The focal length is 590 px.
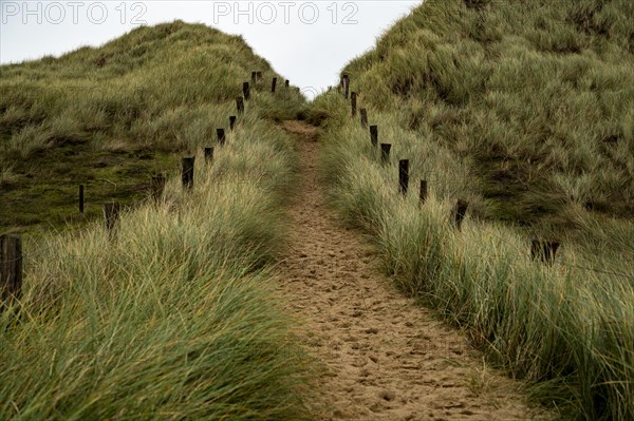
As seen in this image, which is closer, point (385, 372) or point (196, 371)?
point (196, 371)

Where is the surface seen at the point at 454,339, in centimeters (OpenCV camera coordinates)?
(109, 102, 463)

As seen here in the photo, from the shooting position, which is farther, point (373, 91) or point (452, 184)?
point (373, 91)

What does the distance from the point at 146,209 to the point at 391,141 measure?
6.71 m

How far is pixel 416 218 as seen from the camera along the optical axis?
6430mm

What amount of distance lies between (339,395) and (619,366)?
1.62m

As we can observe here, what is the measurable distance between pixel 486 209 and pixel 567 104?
7024 mm

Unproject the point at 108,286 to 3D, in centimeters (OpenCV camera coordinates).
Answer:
(-146, 53, 410)

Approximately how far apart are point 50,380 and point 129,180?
32.2 feet

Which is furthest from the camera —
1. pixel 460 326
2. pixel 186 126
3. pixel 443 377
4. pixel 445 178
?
pixel 186 126

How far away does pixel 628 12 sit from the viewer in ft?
68.1

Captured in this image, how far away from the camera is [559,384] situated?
3.59 metres

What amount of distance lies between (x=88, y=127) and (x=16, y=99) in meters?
2.74

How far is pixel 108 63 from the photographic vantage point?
1080 inches

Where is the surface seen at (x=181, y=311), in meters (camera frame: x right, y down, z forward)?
(-0.80, 0.60, 3.48)

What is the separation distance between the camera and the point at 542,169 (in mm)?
12320

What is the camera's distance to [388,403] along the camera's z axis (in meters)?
3.66

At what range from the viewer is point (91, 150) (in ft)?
45.8

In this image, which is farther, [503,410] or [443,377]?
[443,377]

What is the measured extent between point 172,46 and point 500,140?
18011 mm

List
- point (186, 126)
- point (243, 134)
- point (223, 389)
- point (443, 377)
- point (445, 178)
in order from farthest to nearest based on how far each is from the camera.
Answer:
1. point (186, 126)
2. point (243, 134)
3. point (445, 178)
4. point (443, 377)
5. point (223, 389)

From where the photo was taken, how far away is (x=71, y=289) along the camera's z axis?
12.4 feet

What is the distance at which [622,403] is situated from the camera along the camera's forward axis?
302cm
